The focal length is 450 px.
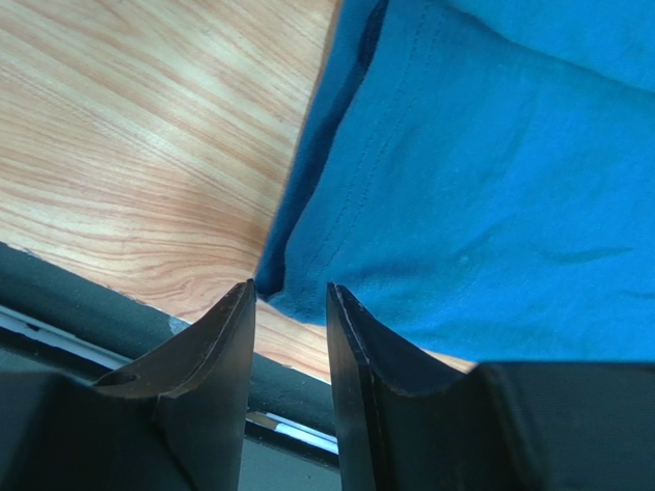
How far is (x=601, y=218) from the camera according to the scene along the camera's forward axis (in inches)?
6.80

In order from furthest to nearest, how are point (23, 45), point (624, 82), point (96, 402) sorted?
point (624, 82), point (23, 45), point (96, 402)

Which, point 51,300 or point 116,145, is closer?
point 116,145

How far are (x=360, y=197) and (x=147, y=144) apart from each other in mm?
72

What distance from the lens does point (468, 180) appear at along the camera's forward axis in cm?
15.8

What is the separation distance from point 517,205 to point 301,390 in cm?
12.0

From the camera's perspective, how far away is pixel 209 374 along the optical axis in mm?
74

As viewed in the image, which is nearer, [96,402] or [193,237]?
[96,402]

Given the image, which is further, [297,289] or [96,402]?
[297,289]

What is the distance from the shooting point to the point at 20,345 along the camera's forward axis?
158 millimetres

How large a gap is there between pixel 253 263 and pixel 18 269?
0.09 m

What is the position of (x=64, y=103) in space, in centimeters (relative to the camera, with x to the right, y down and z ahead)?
(-7.9, -4.3, 12.8)

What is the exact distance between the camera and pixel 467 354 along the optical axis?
19.0cm

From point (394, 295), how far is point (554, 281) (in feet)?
0.21

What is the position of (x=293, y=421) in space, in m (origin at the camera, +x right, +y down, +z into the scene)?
(-0.017, 0.084, 0.211)

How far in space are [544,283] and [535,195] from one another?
1.47 inches

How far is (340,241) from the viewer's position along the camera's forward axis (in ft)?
0.52

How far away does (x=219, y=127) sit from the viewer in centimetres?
14.0

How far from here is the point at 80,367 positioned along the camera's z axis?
0.548ft

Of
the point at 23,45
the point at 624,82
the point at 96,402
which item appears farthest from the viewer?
the point at 624,82

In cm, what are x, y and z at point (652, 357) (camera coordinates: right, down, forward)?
(14.0, 4.9, 20.5)

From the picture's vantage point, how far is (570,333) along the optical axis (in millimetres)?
194

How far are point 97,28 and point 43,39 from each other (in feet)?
0.05
